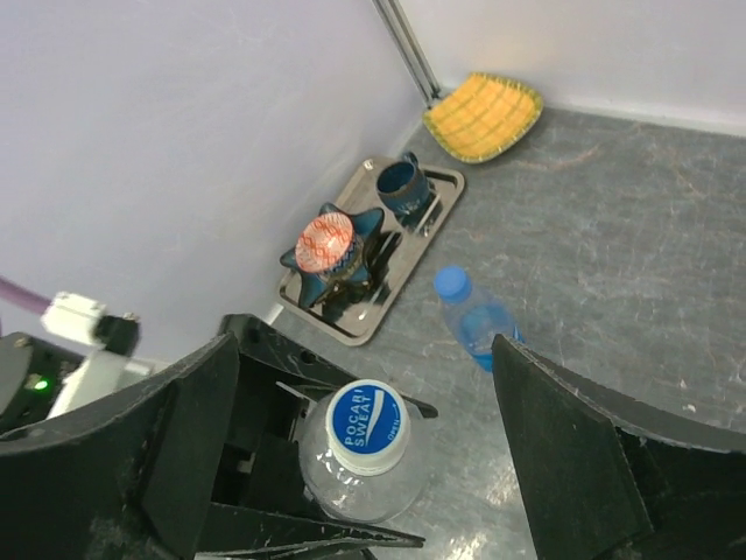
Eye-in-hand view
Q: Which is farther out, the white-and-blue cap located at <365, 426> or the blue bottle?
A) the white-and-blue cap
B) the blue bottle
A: B) the blue bottle
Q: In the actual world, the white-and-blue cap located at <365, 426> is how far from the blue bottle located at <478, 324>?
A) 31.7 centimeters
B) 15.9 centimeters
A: A) 31.7 centimeters
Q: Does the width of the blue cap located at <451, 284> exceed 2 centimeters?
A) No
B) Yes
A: B) Yes
